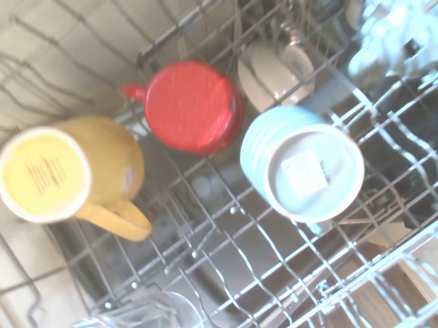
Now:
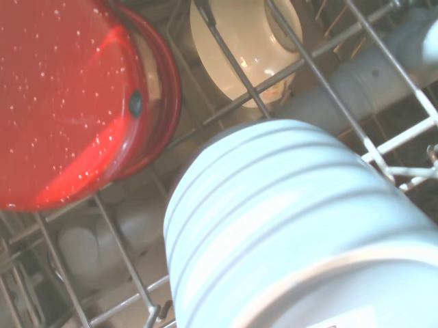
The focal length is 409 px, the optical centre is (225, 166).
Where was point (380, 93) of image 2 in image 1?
[340, 94]
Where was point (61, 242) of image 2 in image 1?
[193, 184]
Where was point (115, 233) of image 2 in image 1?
[218, 175]
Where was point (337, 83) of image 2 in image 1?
[318, 92]
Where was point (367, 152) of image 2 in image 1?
[333, 121]
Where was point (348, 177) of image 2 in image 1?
[306, 117]
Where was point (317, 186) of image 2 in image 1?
[294, 119]
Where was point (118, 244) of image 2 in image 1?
[220, 180]
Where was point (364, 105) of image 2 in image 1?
[333, 101]
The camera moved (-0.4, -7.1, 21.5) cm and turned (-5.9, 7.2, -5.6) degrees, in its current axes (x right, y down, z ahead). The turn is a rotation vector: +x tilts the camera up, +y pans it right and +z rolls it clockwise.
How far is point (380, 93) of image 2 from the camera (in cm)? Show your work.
Same point in image 1: (340, 94)
Lens distortion: small
Without the rotation = (340, 94) rotated by (5.9, -7.2, 5.6) degrees = (297, 61)
Disparity in x = 297 - 380 = -83 px
Pixels from centre = 297 - 225 = 72 px
Depth = (focal length * move right - pixels from centre * move ahead) / disparity = (409 * (-0.4) - 72 * 21.5) / (-83) = (-163.6 - 1548) / (-83) = -1711.6 / (-83) = 20.6 cm
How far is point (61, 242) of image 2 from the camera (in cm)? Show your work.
Same point in image 1: (193, 184)
Lens distortion: small
Without the rotation = (193, 184) rotated by (5.9, -7.2, 5.6) degrees = (141, 136)
Disparity in y = 136 - 242 = -106 px
Pixels from centre = 136 - 166 = -30 px
Depth = (focal length * move down - pixels from centre * move ahead) / disparity = (409 * (-7.1) - (-30) * 21.5) / (-106) = (-2903.9 - (-645)) / (-106) = -2258.9 / (-106) = 21.3 cm
